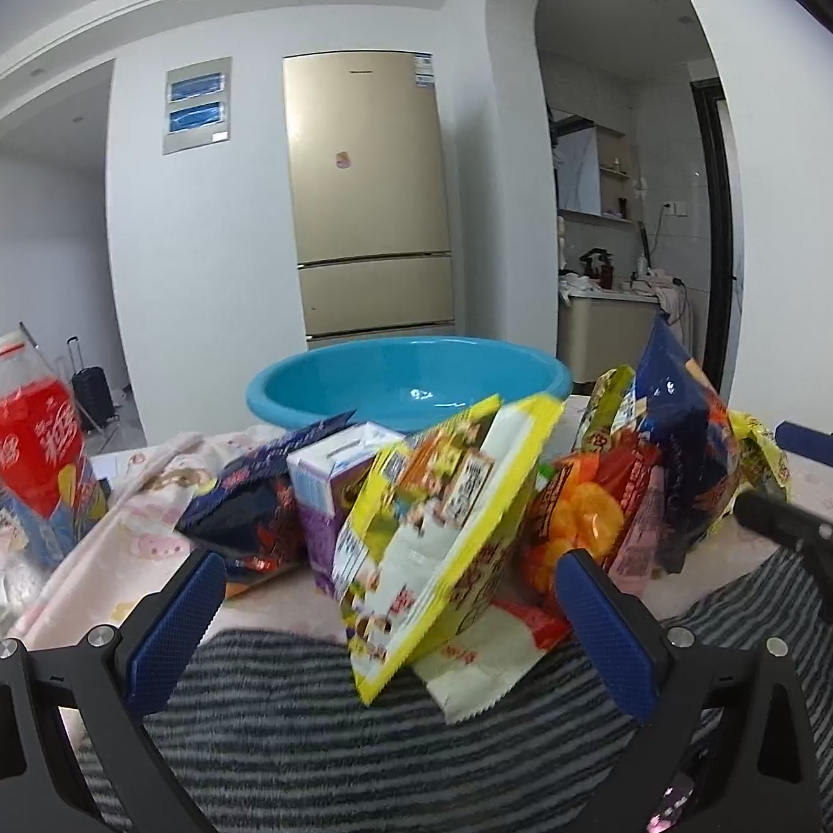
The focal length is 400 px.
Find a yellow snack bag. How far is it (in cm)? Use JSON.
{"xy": [429, 532], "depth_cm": 14.8}
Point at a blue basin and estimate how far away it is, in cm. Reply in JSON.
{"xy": [411, 383], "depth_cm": 56.0}
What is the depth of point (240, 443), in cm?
48.1
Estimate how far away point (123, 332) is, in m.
1.53
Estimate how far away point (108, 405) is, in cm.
268.9
